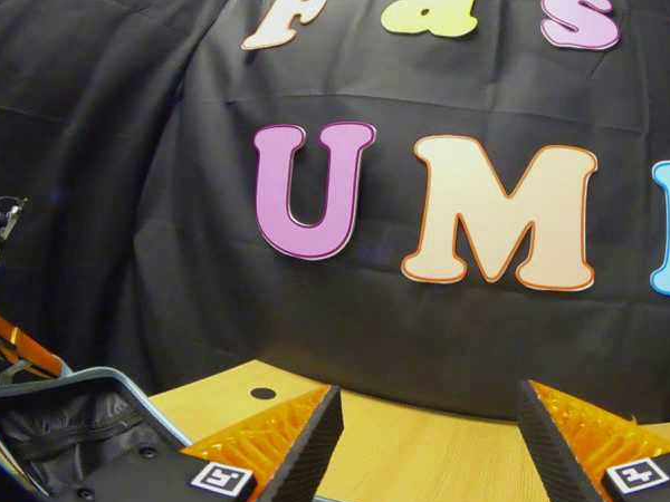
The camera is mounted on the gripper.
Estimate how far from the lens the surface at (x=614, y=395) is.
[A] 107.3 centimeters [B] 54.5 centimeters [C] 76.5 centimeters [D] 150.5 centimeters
B
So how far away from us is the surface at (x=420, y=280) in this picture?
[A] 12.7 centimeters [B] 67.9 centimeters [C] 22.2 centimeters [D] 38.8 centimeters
B
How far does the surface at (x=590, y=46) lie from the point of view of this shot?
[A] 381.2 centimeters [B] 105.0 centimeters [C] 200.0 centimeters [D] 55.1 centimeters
D
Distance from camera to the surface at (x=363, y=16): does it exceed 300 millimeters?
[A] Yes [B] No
A
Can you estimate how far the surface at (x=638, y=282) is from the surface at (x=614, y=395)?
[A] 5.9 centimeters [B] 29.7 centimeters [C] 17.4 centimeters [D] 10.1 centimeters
B
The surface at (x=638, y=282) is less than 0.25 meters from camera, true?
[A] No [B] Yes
A
